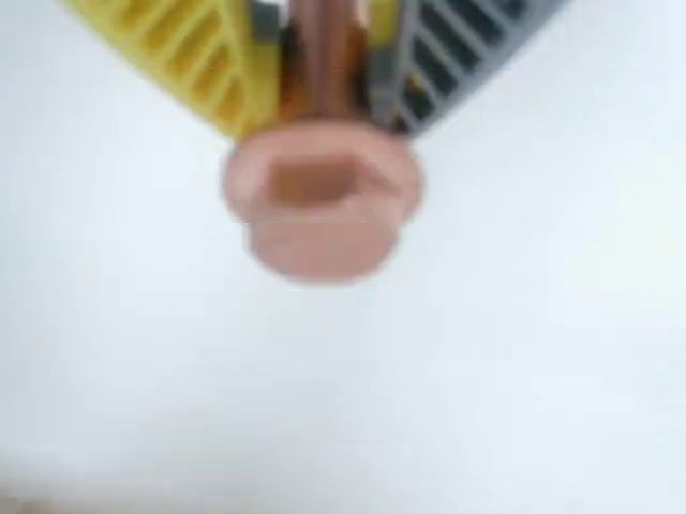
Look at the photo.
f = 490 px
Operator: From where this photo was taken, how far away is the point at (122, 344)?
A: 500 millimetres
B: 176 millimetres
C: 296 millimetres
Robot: C
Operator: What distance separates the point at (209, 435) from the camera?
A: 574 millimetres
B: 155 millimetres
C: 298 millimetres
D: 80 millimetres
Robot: C
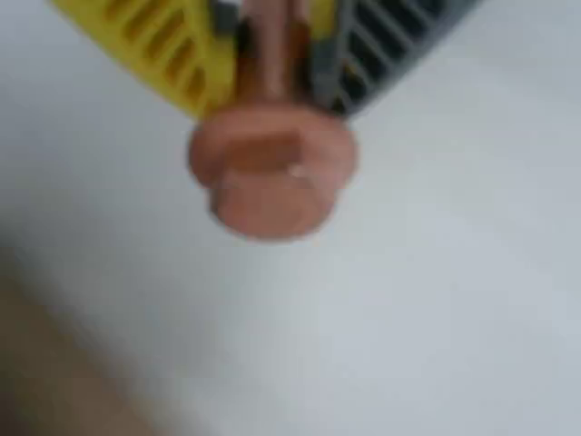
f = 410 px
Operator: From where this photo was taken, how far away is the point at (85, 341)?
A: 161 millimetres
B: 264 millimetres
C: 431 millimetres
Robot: A
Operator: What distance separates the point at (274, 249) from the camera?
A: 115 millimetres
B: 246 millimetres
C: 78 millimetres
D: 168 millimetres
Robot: D
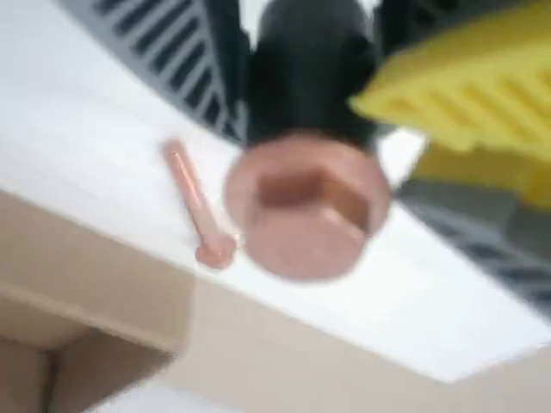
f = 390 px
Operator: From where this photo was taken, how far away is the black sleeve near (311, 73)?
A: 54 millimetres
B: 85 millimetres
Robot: B
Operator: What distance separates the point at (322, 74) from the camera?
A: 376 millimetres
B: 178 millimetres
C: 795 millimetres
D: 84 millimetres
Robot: D
